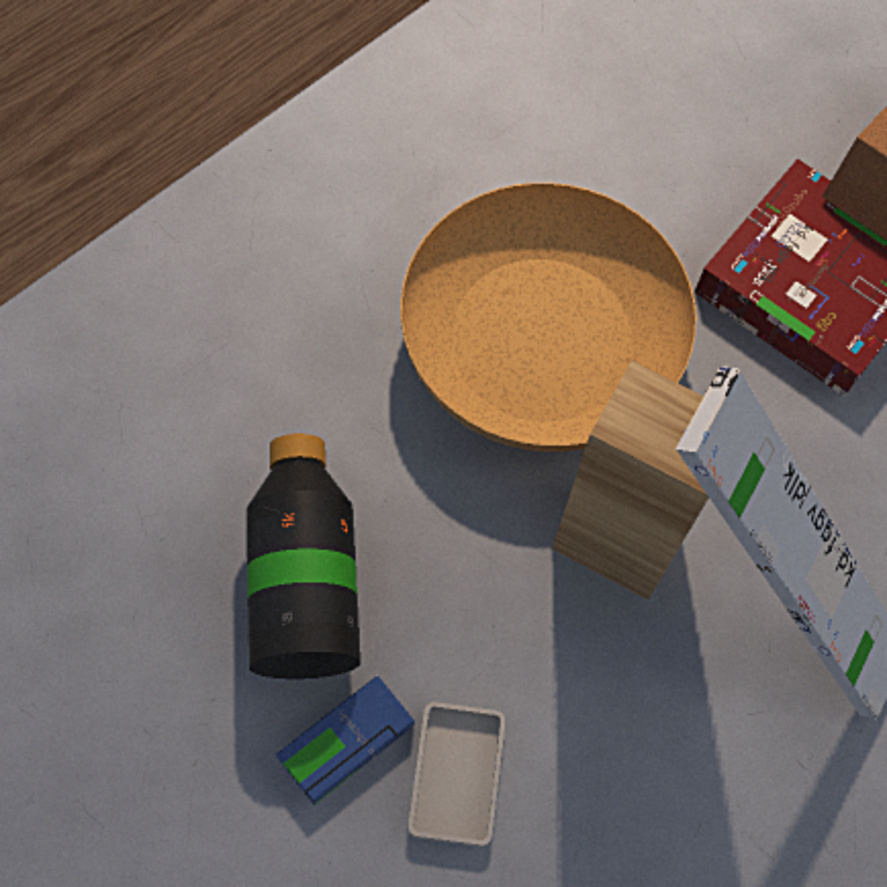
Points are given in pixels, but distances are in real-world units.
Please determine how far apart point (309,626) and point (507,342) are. 21.6 cm
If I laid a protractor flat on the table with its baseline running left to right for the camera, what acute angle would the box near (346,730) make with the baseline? 39 deg
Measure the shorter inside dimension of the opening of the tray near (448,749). 3.8 cm
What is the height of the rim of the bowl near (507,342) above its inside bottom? 3.5 cm
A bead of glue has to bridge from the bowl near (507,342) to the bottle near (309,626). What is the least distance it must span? 6.2 cm
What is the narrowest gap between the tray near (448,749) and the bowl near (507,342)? 14.0 cm
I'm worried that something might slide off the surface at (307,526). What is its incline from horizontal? 11 deg
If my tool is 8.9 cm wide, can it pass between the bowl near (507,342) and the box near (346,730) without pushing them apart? yes
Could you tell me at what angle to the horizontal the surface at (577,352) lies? 0 deg
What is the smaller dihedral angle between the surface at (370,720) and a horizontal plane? 0 deg
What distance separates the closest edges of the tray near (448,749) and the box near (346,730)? 0.4 cm
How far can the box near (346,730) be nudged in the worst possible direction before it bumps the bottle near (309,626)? 0.9 cm
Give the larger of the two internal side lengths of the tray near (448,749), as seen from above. 6.4 cm
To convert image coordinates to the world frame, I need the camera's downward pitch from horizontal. 67 deg
